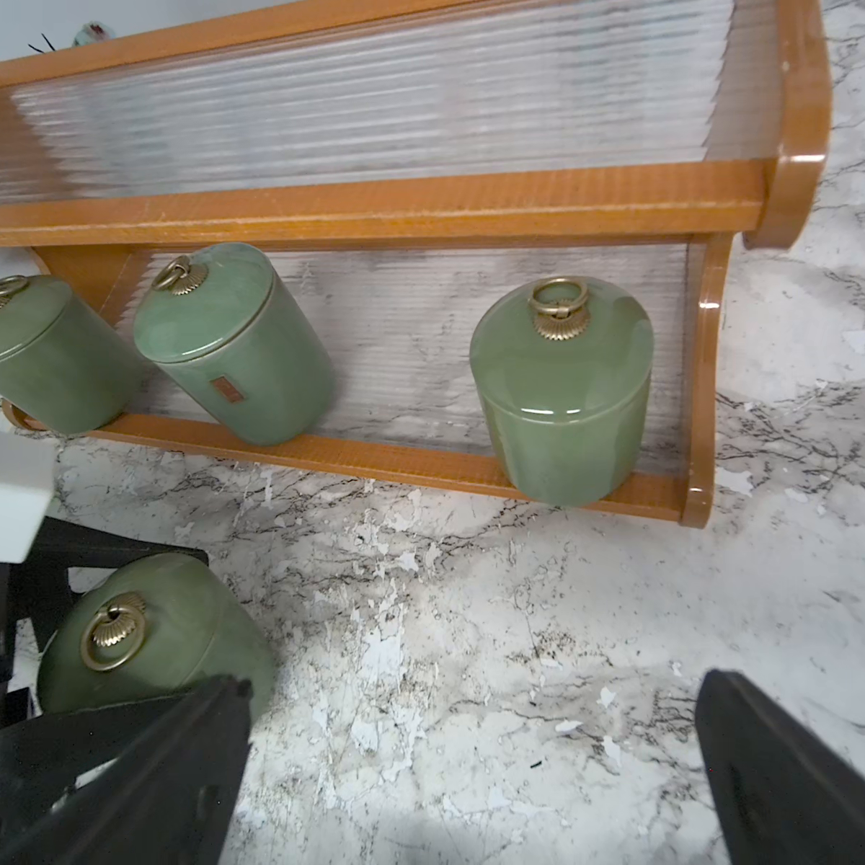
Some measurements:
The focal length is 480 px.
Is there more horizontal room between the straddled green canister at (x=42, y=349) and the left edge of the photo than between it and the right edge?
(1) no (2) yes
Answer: (1)
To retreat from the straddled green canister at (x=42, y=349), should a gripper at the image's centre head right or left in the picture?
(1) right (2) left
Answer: (1)
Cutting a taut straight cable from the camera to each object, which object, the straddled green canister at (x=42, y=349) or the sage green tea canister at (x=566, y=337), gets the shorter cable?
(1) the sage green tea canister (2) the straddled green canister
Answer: (1)
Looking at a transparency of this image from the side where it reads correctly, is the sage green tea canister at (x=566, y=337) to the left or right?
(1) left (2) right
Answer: (2)
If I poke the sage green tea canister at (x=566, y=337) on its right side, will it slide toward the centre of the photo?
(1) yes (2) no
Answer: (1)
